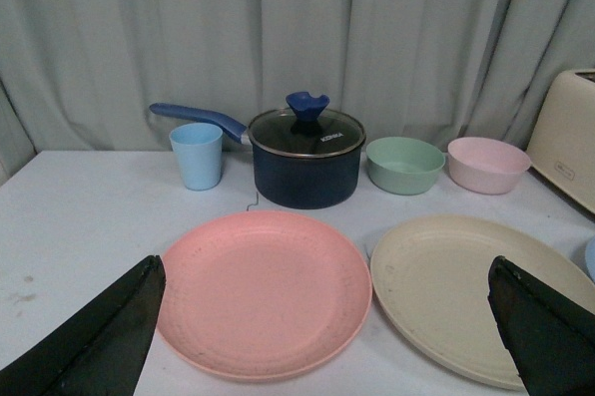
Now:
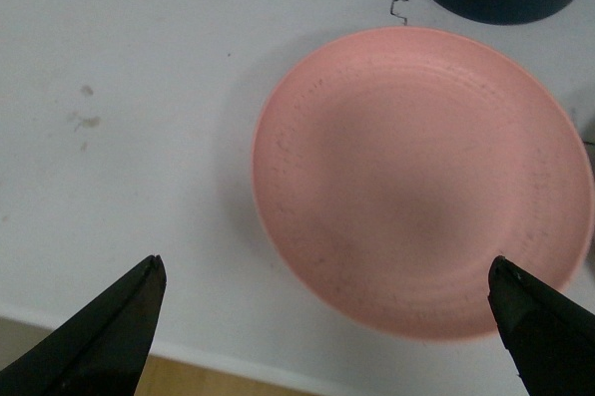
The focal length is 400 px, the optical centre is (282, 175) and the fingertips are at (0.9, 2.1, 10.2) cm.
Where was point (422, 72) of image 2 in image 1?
[266, 236]
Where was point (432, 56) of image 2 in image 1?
[270, 226]
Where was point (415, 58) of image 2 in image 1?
[260, 228]
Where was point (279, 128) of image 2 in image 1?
[170, 277]
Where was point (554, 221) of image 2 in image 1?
[356, 301]
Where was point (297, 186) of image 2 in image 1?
[183, 310]
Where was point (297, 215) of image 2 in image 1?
[184, 328]
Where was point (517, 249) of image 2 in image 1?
[338, 323]
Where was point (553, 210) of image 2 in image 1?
[356, 296]
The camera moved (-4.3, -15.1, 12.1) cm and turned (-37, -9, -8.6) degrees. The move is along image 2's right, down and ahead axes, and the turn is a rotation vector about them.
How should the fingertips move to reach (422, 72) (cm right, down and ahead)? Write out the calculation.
Match in image 1: (266, 236)
Lens distortion: small
Without the rotation = (266, 236) rotated by (37, 9, 8.6) degrees = (345, -39)
Parallax in y = -39 − 72 = -111 px
Pixels from centre = -39 − 175 = -214 px
Depth = (focal length × move down − pixels from centre × move ahead) ÷ parallax = (400 × (-15.1) − (-214) × 12.1) ÷ (-111) = (-6040 − (-2589.4)) ÷ (-111) = -3450.6 ÷ (-111) = 31.1 cm
Right of the camera = (x − centre x) × depth ÷ focal length = (422 − 282) × 31.1 ÷ 400 = 10.9 cm
Down from the camera = (y − centre y) × depth ÷ focal length = (72 − 175) × 31.1 ÷ 400 = -8.0 cm
Offset = (right, down, depth) − fingertips = (10.9, -8.0, 31.1) − (0.9, 2.1, 10.2) = (10.0, -10.1, 20.9) cm
Between the fingers? no
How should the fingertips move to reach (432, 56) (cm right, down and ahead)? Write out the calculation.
Match in image 1: (270, 226)
Lens distortion: small
Without the rotation = (270, 226) rotated by (37, 9, 8.6) degrees = (352, -51)
Parallax in y = -51 − 56 = -107 px
Pixels from centre = -51 − 175 = -226 px
Depth = (focal length × move down − pixels from centre × move ahead) ÷ parallax = (400 × (-15.1) − (-226) × 12.1) ÷ (-107) = (-6040 − (-2734.6)) ÷ (-107) = -3305.4 ÷ (-107) = 30.9 cm
Right of the camera ≈ 11.7 cm
Down from the camera ≈ -9.3 cm
Offset = (right, down, depth) − fingertips = (11.7, -9.3, 30.9) − (0.9, 2.1, 10.2) = (10.8, -11.4, 20.7) cm
Between the fingers? no
